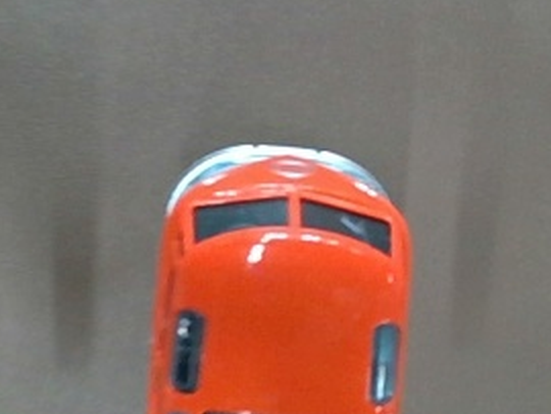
Operator: Okay, point x=390, y=233 versus point x=74, y=392: which one's closer to the camera?
Robot: point x=390, y=233
Operator: Would you say point x=74, y=359 or point x=172, y=237 is farther from the camera?
Robot: point x=74, y=359
Operator: How far from the camera would you say the bus at pixel x=274, y=412 is in mm?
Robot: 139
Operator: how far away is point x=390, y=233 from the bus at pixel x=274, y=412
Measure in mm.
Robot: 38
Operator: Need depth of point x=341, y=251 from the camera. Measure in mm.
Robot: 138
